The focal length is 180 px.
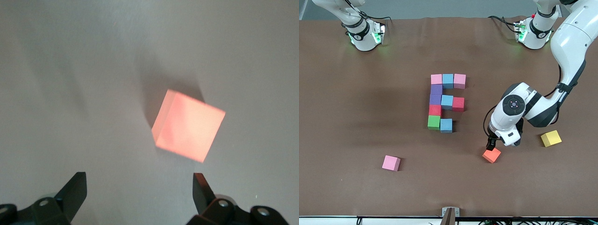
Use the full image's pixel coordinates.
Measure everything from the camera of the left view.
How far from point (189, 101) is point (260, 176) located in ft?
0.638

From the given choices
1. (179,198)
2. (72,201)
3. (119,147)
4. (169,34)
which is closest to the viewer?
(72,201)

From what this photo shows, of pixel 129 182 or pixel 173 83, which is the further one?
pixel 129 182

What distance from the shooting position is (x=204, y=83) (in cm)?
25.1

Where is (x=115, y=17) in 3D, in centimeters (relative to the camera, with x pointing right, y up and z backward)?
(-4.6, 12.3, -22.9)

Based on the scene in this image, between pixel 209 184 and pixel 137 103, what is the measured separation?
16.8cm

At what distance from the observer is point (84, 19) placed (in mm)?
226

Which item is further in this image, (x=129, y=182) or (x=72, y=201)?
(x=129, y=182)

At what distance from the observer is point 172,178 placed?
0.895 ft

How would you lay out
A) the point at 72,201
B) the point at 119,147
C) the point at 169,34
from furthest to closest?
the point at 119,147 > the point at 169,34 > the point at 72,201

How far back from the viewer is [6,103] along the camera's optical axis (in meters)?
0.238

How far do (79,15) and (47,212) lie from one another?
22.2cm

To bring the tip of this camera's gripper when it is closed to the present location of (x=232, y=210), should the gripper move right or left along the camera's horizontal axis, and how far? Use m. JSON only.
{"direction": "right", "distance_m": 0.055}

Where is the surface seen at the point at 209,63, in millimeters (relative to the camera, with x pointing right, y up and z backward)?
(79, 69, -247)

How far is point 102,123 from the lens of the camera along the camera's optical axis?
0.824ft

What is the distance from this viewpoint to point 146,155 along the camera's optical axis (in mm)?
263

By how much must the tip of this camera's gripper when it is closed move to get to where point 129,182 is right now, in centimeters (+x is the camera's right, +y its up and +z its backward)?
(-2.2, -3.9, -10.5)

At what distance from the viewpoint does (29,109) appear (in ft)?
0.793

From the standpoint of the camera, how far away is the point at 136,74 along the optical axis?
0.243 m

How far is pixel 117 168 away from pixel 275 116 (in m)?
0.245

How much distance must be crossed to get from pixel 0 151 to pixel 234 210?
0.295 metres

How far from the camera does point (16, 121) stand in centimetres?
24.3

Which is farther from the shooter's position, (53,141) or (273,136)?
(273,136)

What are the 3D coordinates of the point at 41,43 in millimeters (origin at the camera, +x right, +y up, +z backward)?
(-140, 90, -228)

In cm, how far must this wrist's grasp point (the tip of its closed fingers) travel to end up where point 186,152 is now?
6.6

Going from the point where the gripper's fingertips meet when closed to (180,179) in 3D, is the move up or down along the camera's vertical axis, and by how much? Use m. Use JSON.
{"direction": "down", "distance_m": 0.036}

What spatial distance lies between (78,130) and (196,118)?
160 mm
